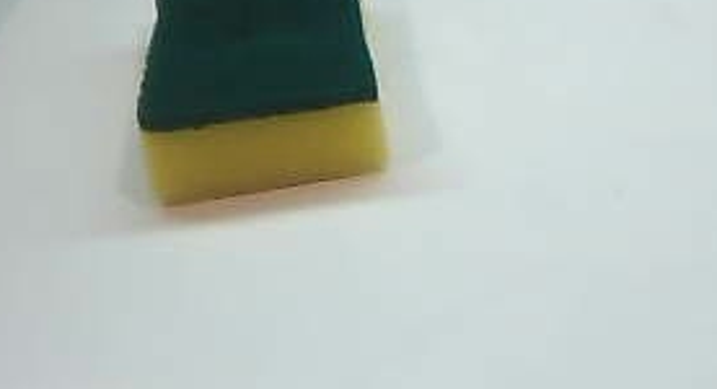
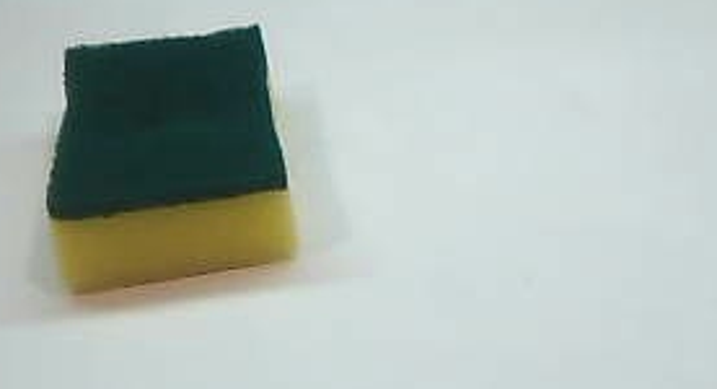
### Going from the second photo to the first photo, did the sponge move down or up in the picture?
up

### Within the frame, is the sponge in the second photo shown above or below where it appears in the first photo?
below

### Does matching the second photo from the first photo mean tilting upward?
yes

